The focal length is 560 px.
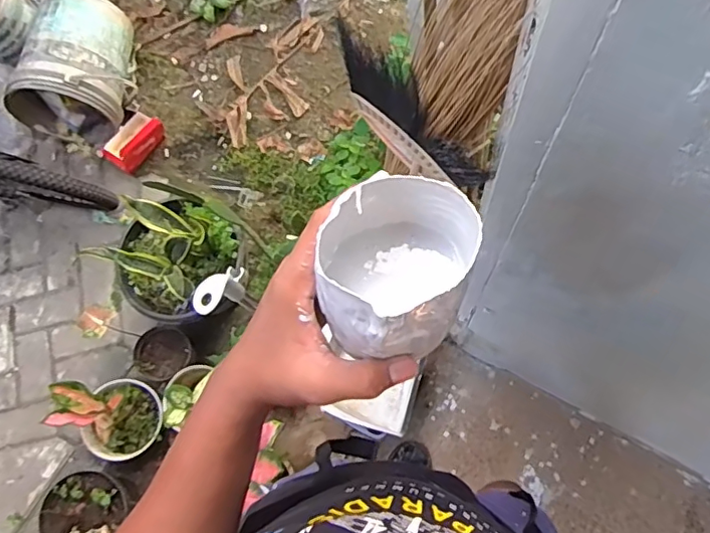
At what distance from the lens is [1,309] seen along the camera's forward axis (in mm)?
1759

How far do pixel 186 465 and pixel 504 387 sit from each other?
122.2 cm

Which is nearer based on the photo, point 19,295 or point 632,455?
point 632,455

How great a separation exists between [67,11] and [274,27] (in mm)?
611

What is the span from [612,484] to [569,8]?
1.378 metres

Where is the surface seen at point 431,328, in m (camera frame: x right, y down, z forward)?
(0.042, 0.034, 0.309)

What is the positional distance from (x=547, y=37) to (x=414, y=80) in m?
0.433

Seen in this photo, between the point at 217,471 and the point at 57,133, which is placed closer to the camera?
the point at 217,471

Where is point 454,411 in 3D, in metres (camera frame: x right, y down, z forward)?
(0.266, 0.386, 1.486)

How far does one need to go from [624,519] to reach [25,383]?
168.8cm

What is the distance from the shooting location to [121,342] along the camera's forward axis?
1712mm

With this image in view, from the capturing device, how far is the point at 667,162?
0.442 m

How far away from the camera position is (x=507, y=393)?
1479mm

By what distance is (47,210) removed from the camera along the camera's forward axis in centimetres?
182.1

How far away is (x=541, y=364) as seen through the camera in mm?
1253

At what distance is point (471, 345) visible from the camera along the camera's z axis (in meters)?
1.428

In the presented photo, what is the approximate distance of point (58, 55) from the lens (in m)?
1.651

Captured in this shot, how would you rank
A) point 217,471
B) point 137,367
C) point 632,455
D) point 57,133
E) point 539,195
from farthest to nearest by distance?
1. point 57,133
2. point 137,367
3. point 632,455
4. point 539,195
5. point 217,471

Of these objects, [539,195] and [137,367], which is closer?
[539,195]

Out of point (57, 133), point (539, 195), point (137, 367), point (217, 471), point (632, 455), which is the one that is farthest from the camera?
point (57, 133)

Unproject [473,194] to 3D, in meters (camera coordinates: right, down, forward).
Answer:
(0.184, -0.111, 0.862)

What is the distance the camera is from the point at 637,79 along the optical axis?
38.1cm

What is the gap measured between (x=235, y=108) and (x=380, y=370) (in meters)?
1.713
